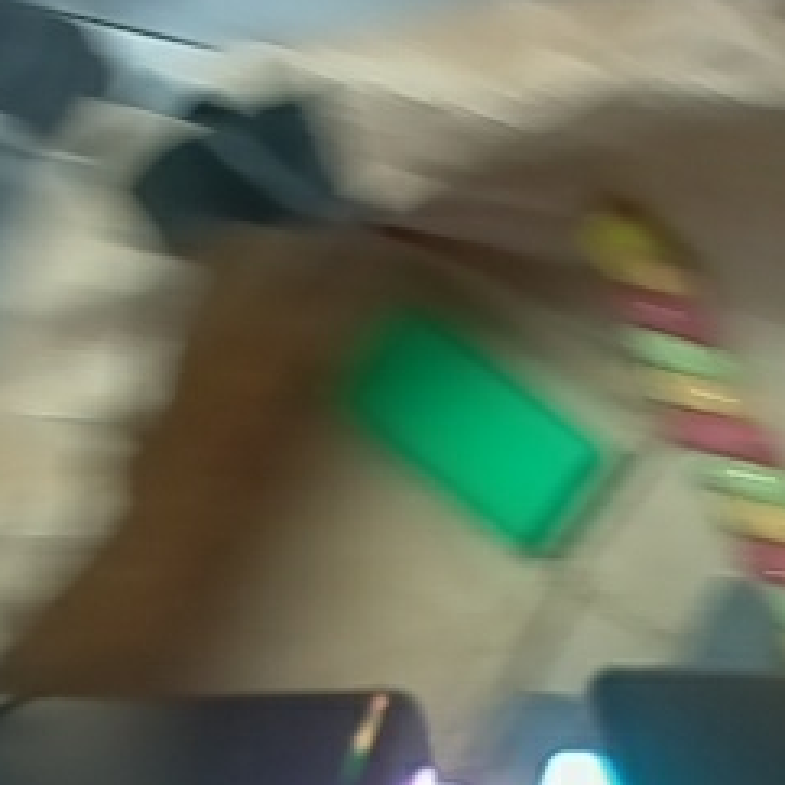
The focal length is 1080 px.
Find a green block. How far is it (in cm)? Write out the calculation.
Pixel: (426, 390)
Edges: (364, 345), (583, 513)
Span in pixels = √((583 − 364)² + (513 − 345)²) = 276 px
True span ≈ 6.5 cm
Distance = focal length × true span / span in pixels = 1080 × 6.5 / 276 = 25.4 cm
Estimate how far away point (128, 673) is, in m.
0.270
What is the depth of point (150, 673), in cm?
27.2
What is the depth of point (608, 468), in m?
0.238
